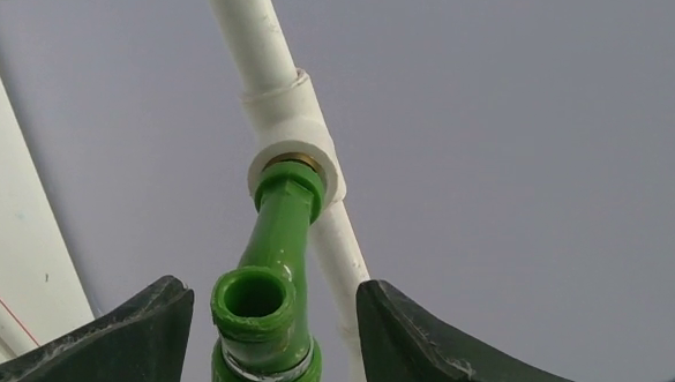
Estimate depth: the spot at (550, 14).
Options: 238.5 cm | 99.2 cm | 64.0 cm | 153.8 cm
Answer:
64.0 cm
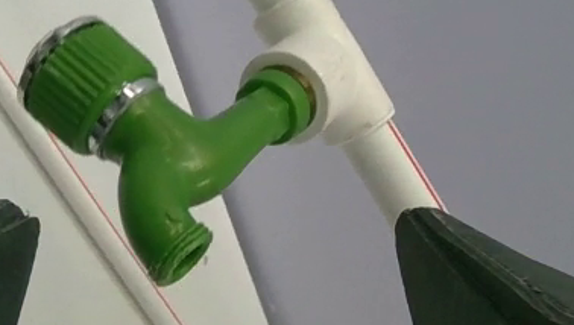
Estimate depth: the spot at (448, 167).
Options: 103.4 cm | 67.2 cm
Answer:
67.2 cm
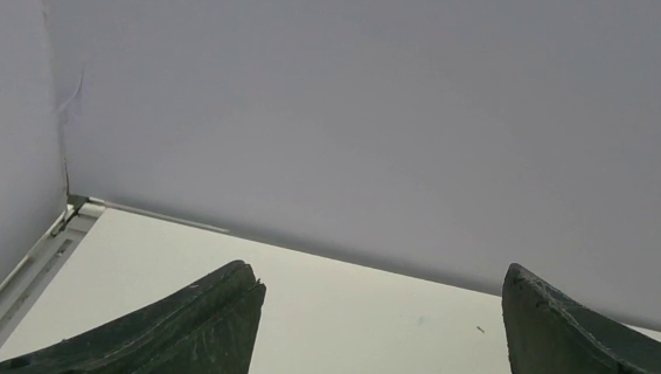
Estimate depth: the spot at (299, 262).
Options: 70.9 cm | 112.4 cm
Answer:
70.9 cm
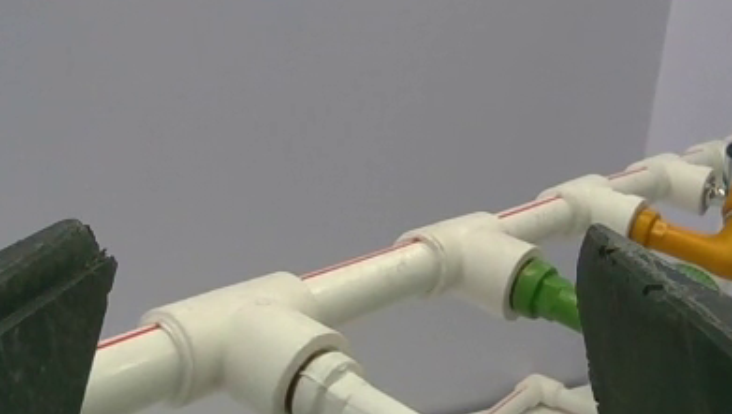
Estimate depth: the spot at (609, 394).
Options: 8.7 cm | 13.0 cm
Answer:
13.0 cm
